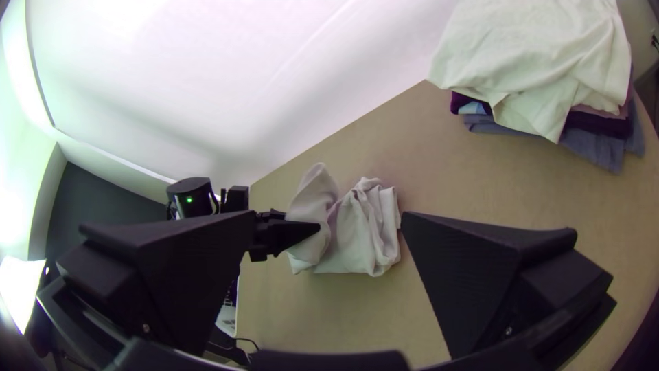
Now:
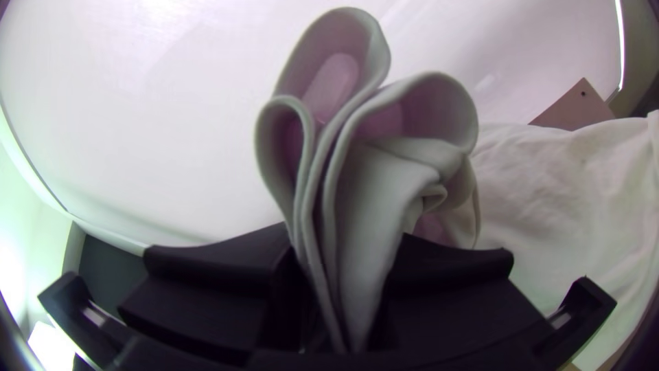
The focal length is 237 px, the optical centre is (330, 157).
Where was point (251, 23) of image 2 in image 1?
out of view
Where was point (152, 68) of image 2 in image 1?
out of view
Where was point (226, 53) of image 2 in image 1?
out of view
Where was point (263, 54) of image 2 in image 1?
out of view
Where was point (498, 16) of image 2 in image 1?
out of view
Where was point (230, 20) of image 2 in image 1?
out of view
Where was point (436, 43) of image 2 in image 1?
out of view
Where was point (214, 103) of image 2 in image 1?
out of view
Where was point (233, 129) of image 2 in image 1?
out of view
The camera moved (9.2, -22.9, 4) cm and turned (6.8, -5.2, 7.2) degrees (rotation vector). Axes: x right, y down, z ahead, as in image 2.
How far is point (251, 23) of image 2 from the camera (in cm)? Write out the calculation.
Match in image 1: out of view, so can't triangulate
Estimated depth ~ 22.5 cm
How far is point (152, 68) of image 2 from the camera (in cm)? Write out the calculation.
Match in image 1: out of view, so can't triangulate
Estimated depth ~ 24.6 cm
